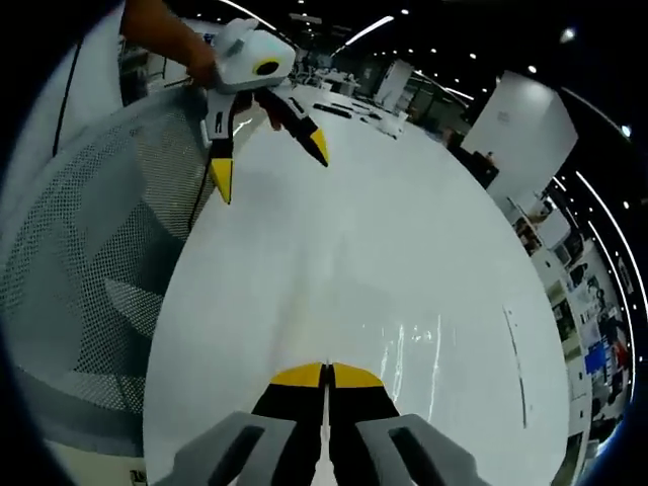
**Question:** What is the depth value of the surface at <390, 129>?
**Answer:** 75.5 cm

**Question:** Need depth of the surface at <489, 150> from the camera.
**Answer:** 182.7 cm

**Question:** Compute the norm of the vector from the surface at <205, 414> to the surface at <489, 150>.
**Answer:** 314.5 cm

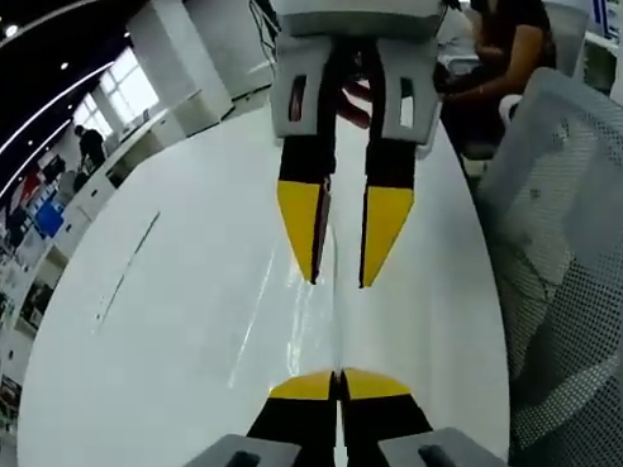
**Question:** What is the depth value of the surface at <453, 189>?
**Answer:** 28.2 cm

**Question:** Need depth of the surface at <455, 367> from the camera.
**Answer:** 16.2 cm

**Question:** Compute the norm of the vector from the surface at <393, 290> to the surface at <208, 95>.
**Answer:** 493.9 cm

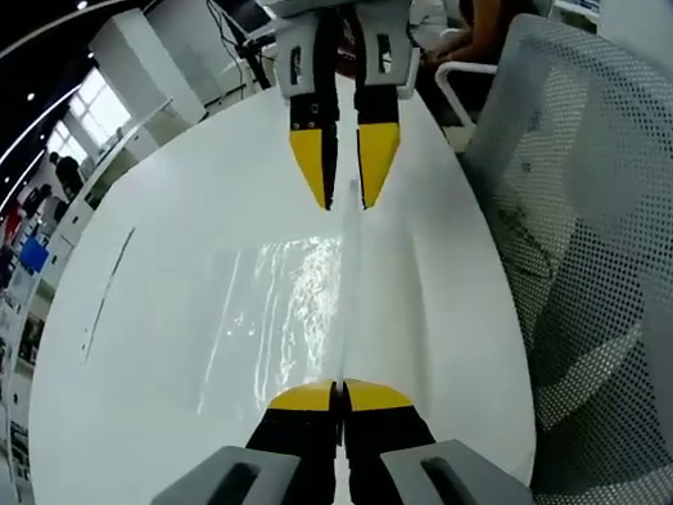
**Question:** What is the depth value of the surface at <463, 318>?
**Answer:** 16.8 cm

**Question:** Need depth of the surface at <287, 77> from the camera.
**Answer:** 13.9 cm

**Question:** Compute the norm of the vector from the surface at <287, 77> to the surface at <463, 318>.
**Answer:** 19.3 cm

